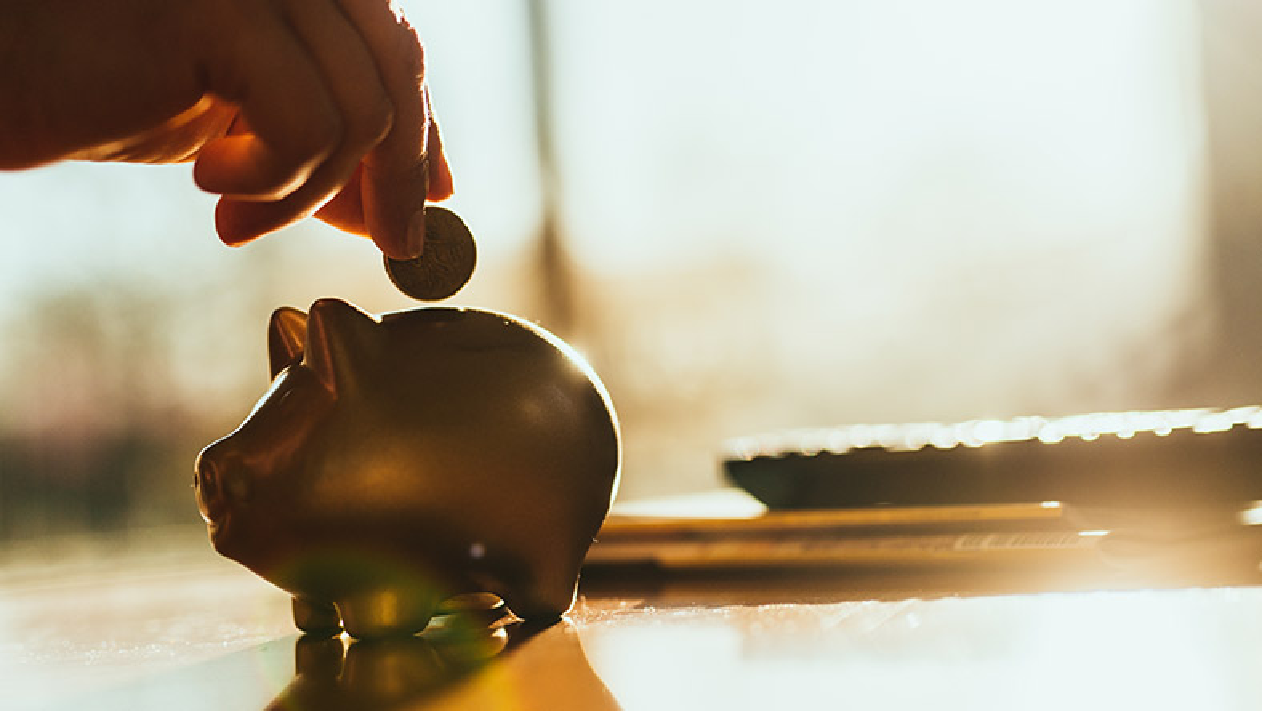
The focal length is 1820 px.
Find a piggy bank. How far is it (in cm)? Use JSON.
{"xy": [415, 466], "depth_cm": 43.7}
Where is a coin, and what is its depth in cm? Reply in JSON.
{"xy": [436, 258], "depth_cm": 50.9}
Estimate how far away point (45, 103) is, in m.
0.458
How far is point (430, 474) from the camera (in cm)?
43.8
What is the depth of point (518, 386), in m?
0.453
